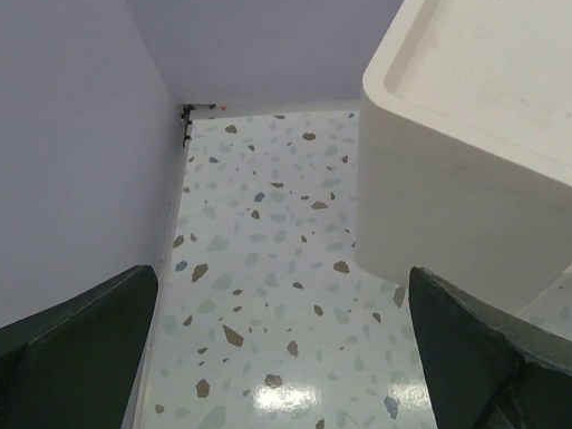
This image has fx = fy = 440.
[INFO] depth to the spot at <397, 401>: 44 cm
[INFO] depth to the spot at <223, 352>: 48 cm
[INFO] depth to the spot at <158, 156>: 62 cm
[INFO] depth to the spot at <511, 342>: 8 cm
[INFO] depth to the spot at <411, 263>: 44 cm
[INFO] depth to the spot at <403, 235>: 40 cm
